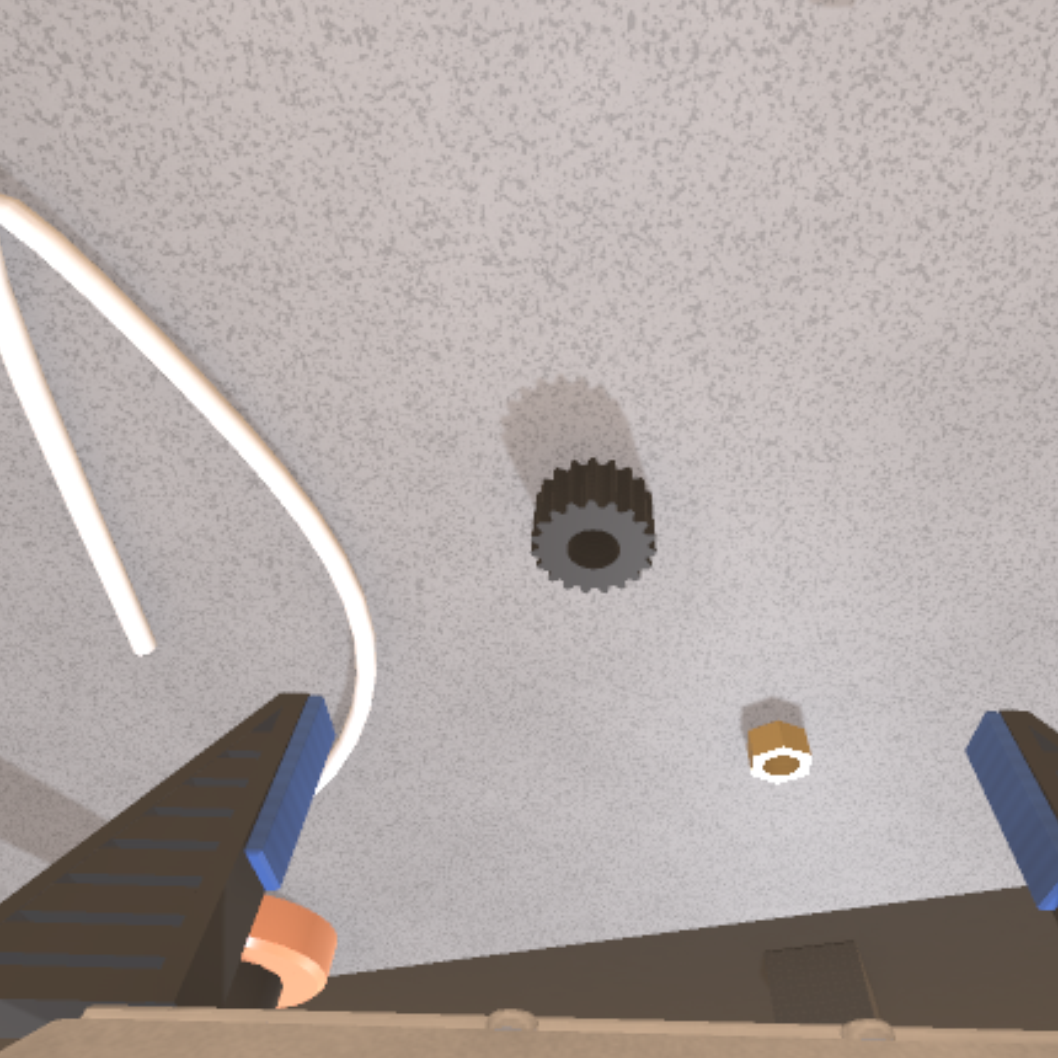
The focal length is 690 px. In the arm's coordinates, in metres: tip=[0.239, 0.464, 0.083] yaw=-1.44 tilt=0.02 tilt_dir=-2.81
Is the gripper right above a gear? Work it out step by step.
Gear: at (594, 508)
Going straight down, the gripper lands at: (635, 468)
Gap right in the image ≈ -0.011 m
Gap up in the image ≈ 0.001 m
Image right, in the arm's axes = (cos(yaw), sin(yaw)) = (cos(-1.44), sin(-1.44)) = (0.130, -0.991)
Image up, in the arm's axes = (-sin(yaw), cos(yaw)) = (0.991, 0.130)
Move = gap right × image right + gap up × image up = -0.011 × (0.130, -0.991) + 0.001 × (0.991, 0.130) = (0.000, 0.011) m
New position = tip + move = (0.239, 0.464) + (0.000, 0.011) = (0.239, 0.475) m
Distance to move = √(0.000² + 0.011²) = 0.011 m
Lined up (within 0.02 m)? 0.011 < 0.02, so yes
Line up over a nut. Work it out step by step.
Nut: at (778, 741)
Going straight down, the gripper lands at: (635, 468)
Gap right in the image ≈ 0.052 m
Gap up in the image ≈ -0.107 m
Image right, in the arm's axes = (cos(yaw), sin(yaw)) = (cos(-1.44), sin(-1.44)) = (0.130, -0.991)
Image up, in the arm's axes = (-sin(yaw), cos(yaw)) = (0.991, 0.130)
Move = gap right × image right + gap up × image up = 0.052 × (0.130, -0.991) + (-0.107) × (0.991, 0.130) = (-0.099, -0.065) m
New position = tip + move = (0.239, 0.464) + (-0.099, -0.065) = (0.140, 0.399) m
Distance to move = √((-0.099)² + (-0.065)²) = 0.118 m
Lined up to begin with (within 0.02 m)? 0.118 ≥ 0.02, so no
